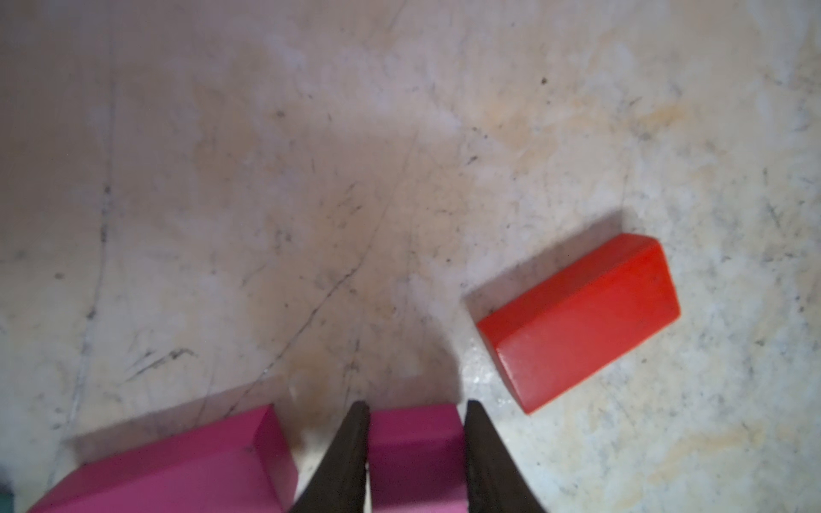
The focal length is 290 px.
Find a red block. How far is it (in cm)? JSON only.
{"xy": [591, 312], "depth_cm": 9.1}
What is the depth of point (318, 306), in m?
0.090
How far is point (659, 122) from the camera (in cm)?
9.6
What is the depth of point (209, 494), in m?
0.080
